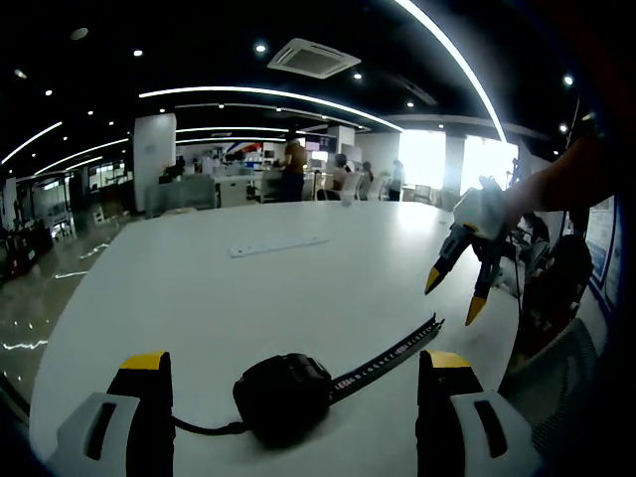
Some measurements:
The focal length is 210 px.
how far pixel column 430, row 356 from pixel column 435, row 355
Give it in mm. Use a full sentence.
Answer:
The distance of pixel column 430, row 356 from pixel column 435, row 355 is about 3 mm.
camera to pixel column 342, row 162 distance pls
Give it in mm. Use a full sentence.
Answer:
Pixel column 342, row 162 appears at a camera distance of 3117 mm.
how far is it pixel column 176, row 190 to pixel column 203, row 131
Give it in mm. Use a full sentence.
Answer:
Measured in 3D, the distance from pixel column 176, row 190 to pixel column 203, row 131 is 5876 mm.
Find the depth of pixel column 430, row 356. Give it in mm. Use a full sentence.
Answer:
The estimated depth of pixel column 430, row 356 from the camera is 89 mm.
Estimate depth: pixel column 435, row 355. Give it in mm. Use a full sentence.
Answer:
From where the picture was taken, pixel column 435, row 355 is about 89 mm away.
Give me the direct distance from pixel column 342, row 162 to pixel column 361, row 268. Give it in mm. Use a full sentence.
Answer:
The vector from pixel column 342, row 162 to pixel column 361, row 268 has a length of 3056 mm.
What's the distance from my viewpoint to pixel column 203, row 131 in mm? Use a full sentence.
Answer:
Pixel column 203, row 131 has a depth from the camera of 5166 mm.
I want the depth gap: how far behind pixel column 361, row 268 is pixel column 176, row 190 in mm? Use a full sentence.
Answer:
Depth-wise, pixel column 176, row 190 exceeds pixel column 361, row 268 by 514 mm.
